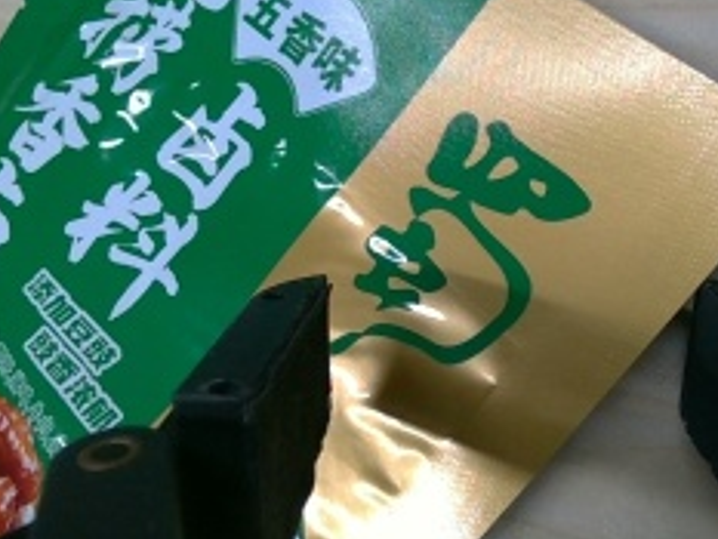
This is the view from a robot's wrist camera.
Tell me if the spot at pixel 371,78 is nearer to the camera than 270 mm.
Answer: Yes
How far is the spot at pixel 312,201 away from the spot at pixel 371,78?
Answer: 2.5 cm
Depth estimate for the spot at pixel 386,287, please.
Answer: 11.8 cm
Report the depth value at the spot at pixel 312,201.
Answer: 12.6 cm
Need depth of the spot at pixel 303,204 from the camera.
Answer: 12.7 cm
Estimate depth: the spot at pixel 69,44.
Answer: 15.8 cm
